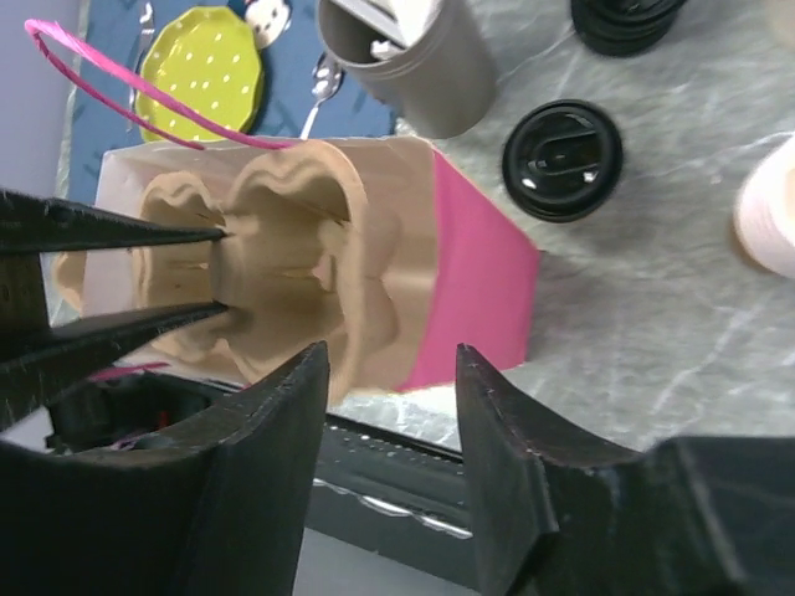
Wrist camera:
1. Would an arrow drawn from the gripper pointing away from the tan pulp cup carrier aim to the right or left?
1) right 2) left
1
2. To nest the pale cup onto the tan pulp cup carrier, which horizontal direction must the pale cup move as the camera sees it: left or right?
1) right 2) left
2
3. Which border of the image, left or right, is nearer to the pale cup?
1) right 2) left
1
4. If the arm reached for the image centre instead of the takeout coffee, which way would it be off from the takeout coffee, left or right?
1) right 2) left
2
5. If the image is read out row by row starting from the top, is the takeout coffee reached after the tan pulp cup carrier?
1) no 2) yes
1
